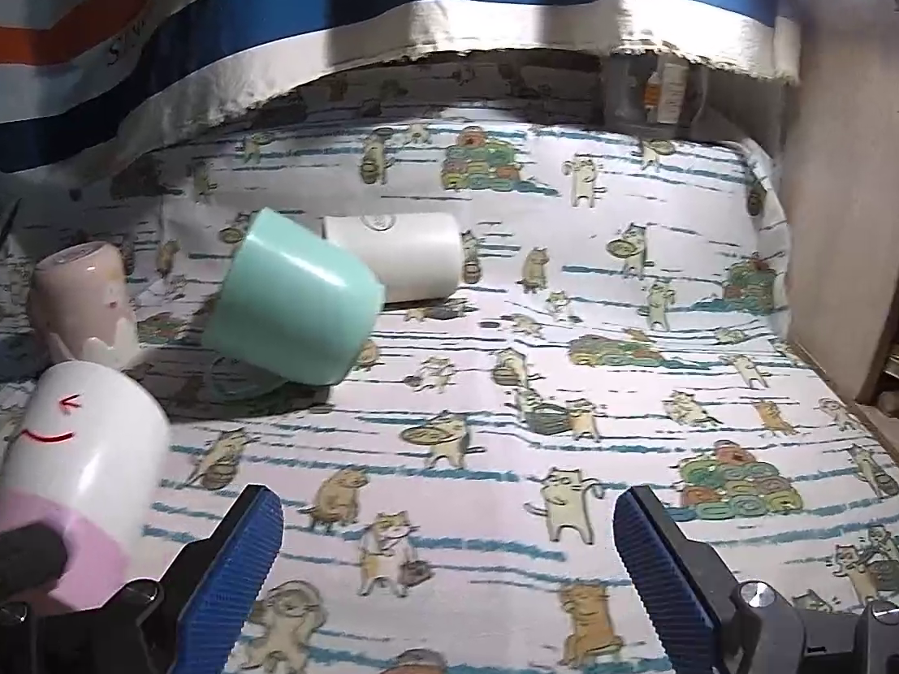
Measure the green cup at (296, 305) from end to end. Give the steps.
True span ≈ 8.0 cm
Endpoints: (265, 369), (328, 242)
Span in the image = √((328 − 265)² + (369 − 242)²) = 142 px
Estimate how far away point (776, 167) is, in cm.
39.7
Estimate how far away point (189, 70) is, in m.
0.320
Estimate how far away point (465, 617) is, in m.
0.172
